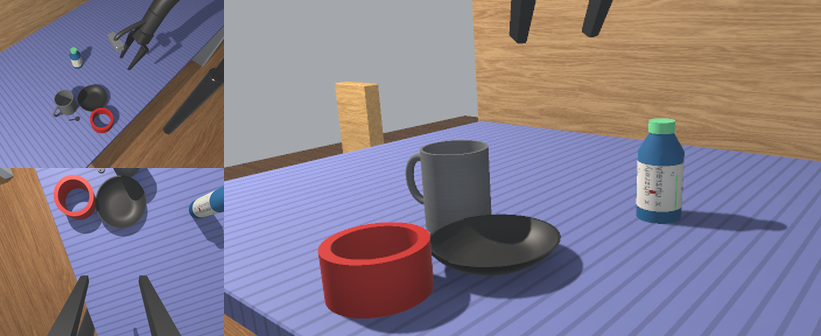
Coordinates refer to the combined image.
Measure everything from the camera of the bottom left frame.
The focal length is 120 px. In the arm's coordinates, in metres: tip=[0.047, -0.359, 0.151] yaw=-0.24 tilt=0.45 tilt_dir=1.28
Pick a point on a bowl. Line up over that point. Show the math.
Bowl: pixel (120, 201)
Going straight down, the gripper lands at: (111, 254)
Error right in the picture ≈ 0.025 m
Error up in the picture ≈ 0.149 m
Picture right, in the arm's axes = (cos(yaw), sin(yaw)) = (cos(-0.24), sin(-0.24)) = (0.971, -0.238)
Picture up, in the arm's axes = (-sin(yaw), cos(yaw)) = (0.238, 0.971)
Move = error right * picture right + error up * picture up = 0.025 * (0.971, -0.238) + 0.149 * (0.238, 0.971) = (0.060, 0.139) m
Goal = tip + move = (0.047, -0.359) + (0.060, 0.139) = (0.107, -0.220) m
Distance to move = sqrt(0.060^2 + 0.139^2) = 0.151 m
Already lined up (within 0.02 m)? 0.151 >= 0.02, so no
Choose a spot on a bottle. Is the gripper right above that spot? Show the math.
Bottle: pixel (208, 204)
Going straight down, the gripper lands at: (111, 254)
Error right in the picture ≈ 0.223 m
Error up in the picture ≈ 0.124 m
Picture right, in the arm's axes = (cos(yaw), sin(yaw)) = (cos(-0.24), sin(-0.24)) = (0.971, -0.238)
Picture up, in the arm's axes = (-sin(yaw), cos(yaw)) = (0.238, 0.971)
Move = error right * picture right + error up * picture up = 0.223 * (0.971, -0.238) + 0.124 * (0.238, 0.971) = (0.246, 0.067) m
Goal = tip + move = (0.047, -0.359) + (0.246, 0.067) = (0.293, -0.292) m
Distance to move = sqrt(0.246^2 + 0.067^2) = 0.255 m
Lined up (within 0.02 m)? 0.255 >= 0.02, so no
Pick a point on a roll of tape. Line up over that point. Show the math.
Roll of tape: pixel (66, 188)
Going straight down, the gripper lands at: (111, 254)
Error right in the picture ≈ -0.117 m
Error up in the picture ≈ 0.177 m
Picture right, in the arm's axes = (cos(yaw), sin(yaw)) = (cos(-0.24), sin(-0.24)) = (0.971, -0.238)
Picture up, in the arm's axes = (-sin(yaw), cos(yaw)) = (0.238, 0.971)
Move = error right * picture right + error up * picture up = -0.117 * (0.971, -0.238) + 0.177 * (0.238, 0.971) = (-0.071, 0.200) m
Goal = tip + move = (0.047, -0.359) + (-0.071, 0.200) = (-0.024, -0.159) m
Distance to move = sqrt((-0.071)^2 + 0.200^2) = 0.212 m
Already lined up (within 0.02 m)? 0.212 >= 0.02, so no
